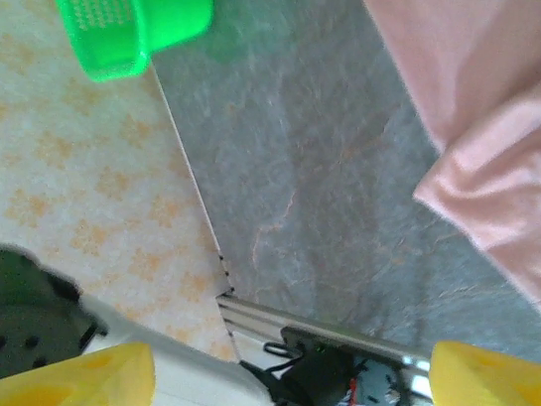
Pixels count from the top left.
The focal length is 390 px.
Q: Estimate the camera's range to the surface at (367, 298). Use a full sentence.
A: Relative to the camera, the surface at (367, 298) sits at a depth of 0.370 m.
Q: Estimate the camera's range to the surface at (49, 405). Use a full sentence.
A: Relative to the camera, the surface at (49, 405) sits at a depth of 0.073 m.
Q: Estimate the camera's range to the surface at (291, 166). Use a full sentence.
A: Relative to the camera, the surface at (291, 166) sits at a depth of 0.397 m.
Q: Estimate the camera's range to the surface at (274, 1). Use a full sentence.
A: Relative to the camera, the surface at (274, 1) sits at a depth of 0.339 m.
Q: Estimate the camera's range to the surface at (523, 19). Use a full sentence.
A: Relative to the camera, the surface at (523, 19) sits at a depth of 0.195 m.
